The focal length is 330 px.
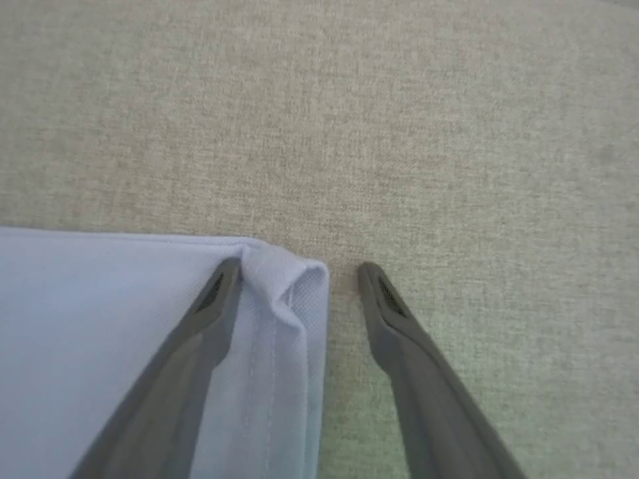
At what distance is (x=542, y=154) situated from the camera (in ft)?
0.405

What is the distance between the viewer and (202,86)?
0.114 meters

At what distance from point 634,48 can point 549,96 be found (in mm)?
50

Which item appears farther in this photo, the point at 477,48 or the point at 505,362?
the point at 477,48

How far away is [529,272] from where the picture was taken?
0.115 meters

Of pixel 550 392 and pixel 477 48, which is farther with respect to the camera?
pixel 477 48

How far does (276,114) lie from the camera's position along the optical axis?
0.379ft

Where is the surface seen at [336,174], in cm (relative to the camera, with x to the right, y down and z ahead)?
(0.6, -2.2, 11.4)

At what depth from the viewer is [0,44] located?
106 millimetres

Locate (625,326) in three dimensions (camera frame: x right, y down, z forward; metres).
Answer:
(0.099, 0.028, 0.113)

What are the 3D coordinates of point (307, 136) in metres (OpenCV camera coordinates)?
(-0.004, -0.036, 0.115)

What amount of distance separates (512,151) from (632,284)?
0.059 m

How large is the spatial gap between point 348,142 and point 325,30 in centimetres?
4.6

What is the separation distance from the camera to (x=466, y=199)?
11.8 cm

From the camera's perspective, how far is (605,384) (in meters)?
0.109

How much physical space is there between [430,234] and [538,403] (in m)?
0.061

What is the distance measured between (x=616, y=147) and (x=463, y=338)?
0.092 meters

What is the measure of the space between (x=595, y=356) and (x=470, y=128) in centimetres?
8.4

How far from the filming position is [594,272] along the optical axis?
0.381ft

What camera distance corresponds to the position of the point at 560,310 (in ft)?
0.369
